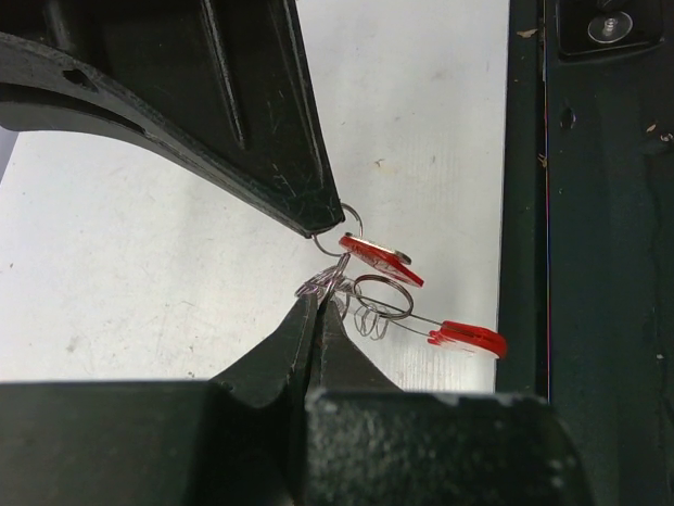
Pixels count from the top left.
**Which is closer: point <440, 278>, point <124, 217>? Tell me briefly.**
Point <440, 278>, by the look of it.

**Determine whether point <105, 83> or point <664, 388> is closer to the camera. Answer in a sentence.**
Point <105, 83> is the nearer one.

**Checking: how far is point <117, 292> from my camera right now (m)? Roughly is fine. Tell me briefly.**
About 0.46 meters.

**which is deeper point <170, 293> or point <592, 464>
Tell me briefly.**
Looks like point <170, 293>.

